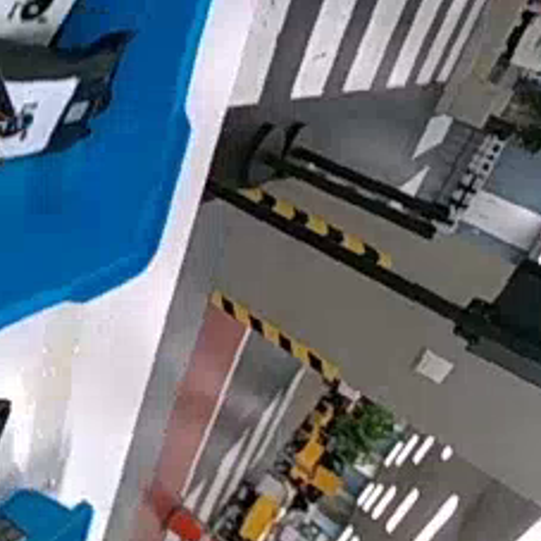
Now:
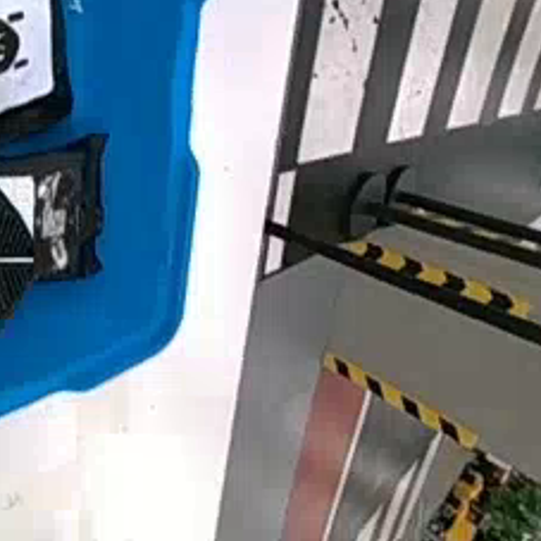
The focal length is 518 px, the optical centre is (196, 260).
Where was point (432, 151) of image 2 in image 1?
[327, 112]
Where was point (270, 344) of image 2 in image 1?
hidden
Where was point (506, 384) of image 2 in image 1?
[365, 326]
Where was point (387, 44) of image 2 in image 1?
[301, 4]
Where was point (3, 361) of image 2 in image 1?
[21, 272]
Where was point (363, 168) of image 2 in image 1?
[266, 120]
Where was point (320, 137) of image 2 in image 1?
[235, 85]
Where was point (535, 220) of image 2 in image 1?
[402, 185]
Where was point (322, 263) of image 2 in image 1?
[222, 206]
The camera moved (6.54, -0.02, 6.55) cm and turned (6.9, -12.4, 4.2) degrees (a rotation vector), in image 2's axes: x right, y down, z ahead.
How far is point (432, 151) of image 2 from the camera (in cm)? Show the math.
Match in image 1: (327, 112)
Lens distortion: small
Corrected for the turn = (327, 112) rotated by (-6.9, 12.4, -4.2) degrees = (439, 155)
Shift in x = 439 − 432 = 7 px, too small to triangulate
Estimated depth ≈ 285.1 cm
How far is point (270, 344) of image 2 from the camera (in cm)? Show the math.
Match in image 1: hidden, so can't triangulate
Estimated depth ≈ 227.9 cm
